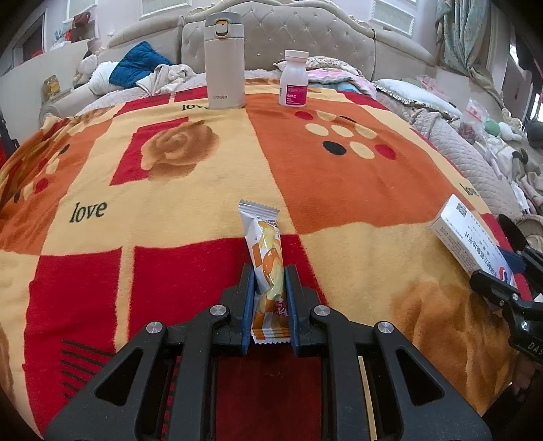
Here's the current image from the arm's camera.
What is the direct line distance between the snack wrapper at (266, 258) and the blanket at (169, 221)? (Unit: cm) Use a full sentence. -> Measured in 3D, the distance from the snack wrapper at (266, 258) to the blanket at (169, 221) is 8.7 centimetres.
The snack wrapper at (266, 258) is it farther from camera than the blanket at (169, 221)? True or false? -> False.
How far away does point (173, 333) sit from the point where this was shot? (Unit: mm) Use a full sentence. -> Relative to the camera, point (173, 333) sits at a depth of 67 millimetres.
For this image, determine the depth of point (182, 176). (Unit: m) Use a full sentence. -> Point (182, 176) is at a depth of 0.185 metres.
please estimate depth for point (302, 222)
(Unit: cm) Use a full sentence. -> The estimated depth of point (302, 222) from the camera is 15.4 centimetres.
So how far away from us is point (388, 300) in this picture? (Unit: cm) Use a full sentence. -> Point (388, 300) lies at roughly 11.3 centimetres from the camera.
